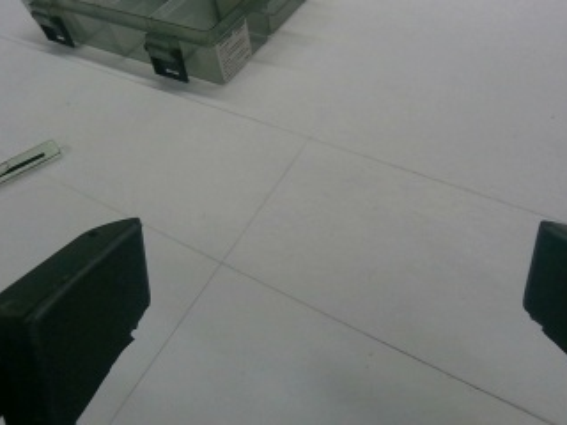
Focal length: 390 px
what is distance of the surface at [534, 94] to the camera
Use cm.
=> 23.4 centimeters.
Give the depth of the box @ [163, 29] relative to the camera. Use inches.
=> 9.6 inches.
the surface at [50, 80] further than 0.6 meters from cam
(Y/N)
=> N.
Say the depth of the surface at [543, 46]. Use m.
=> 0.259 meters.
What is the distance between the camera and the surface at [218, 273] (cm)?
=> 18.9 centimeters.
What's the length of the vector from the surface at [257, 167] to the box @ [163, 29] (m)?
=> 0.108 meters.
